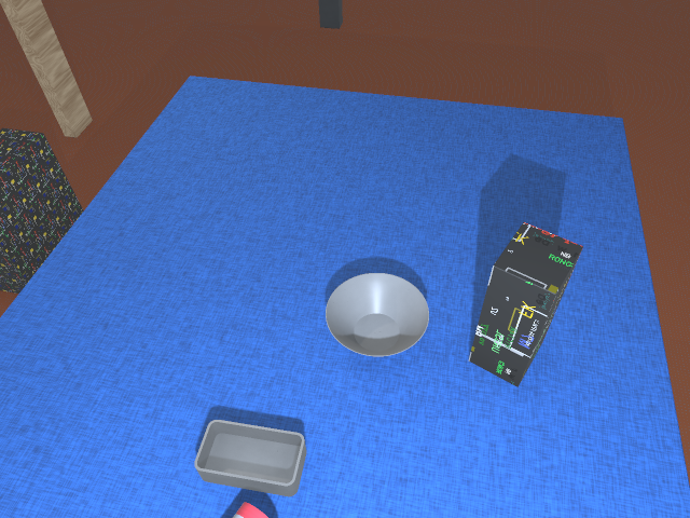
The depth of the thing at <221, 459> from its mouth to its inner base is 3 cm.
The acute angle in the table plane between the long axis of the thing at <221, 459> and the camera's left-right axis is 10 degrees.
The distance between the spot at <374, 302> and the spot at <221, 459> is 30 cm.
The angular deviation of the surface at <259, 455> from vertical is 90 degrees.
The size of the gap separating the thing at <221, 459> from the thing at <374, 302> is 12 cm.
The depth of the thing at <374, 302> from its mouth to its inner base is 5 cm.
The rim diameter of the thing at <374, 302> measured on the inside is 14 cm.
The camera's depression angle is 48 degrees.
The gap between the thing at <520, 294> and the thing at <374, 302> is 6 cm.
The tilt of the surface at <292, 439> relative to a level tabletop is 88 degrees.
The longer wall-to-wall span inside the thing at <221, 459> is 12 cm.
